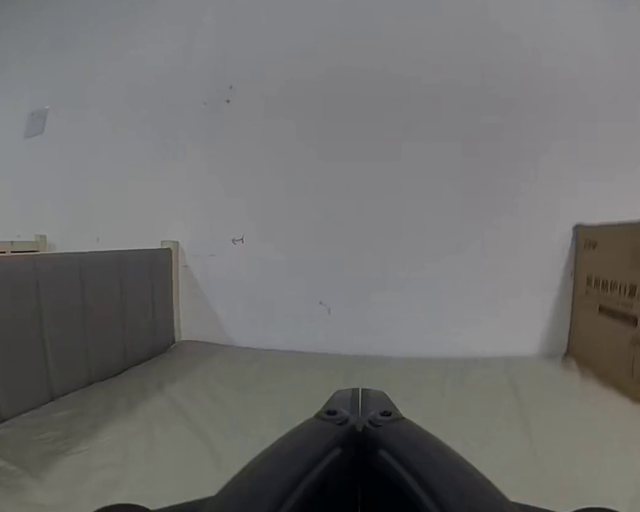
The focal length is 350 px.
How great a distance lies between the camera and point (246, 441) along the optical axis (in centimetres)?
62.6

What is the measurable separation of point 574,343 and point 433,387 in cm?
63.0

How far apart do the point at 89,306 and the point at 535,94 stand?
5.397 feet

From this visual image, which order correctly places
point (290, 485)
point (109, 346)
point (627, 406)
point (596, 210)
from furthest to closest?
point (596, 210) → point (109, 346) → point (627, 406) → point (290, 485)

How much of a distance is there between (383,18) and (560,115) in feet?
2.600

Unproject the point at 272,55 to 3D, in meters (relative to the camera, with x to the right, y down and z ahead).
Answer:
(-0.206, -0.790, 1.229)

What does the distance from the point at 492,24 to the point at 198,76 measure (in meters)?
1.228

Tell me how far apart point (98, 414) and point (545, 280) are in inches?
56.08

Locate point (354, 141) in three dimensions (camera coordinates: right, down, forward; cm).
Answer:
(11.9, -40.8, 118.7)

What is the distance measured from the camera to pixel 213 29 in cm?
127.3

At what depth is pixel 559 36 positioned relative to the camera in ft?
3.309

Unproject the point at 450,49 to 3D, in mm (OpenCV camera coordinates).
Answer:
(478, -791, 1105)

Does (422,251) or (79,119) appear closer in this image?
(422,251)

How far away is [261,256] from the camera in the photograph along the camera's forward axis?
4.146 ft

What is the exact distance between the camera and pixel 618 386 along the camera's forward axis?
711 mm

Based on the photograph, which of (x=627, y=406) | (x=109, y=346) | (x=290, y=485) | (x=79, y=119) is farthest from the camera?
(x=79, y=119)

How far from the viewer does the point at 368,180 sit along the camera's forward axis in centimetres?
118.5

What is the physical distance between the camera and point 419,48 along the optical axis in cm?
112.7

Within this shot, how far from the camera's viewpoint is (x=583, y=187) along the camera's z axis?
1.037 m

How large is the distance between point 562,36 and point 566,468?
60.35 inches

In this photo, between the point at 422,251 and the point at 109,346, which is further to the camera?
the point at 422,251

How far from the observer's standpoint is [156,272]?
1.155 meters
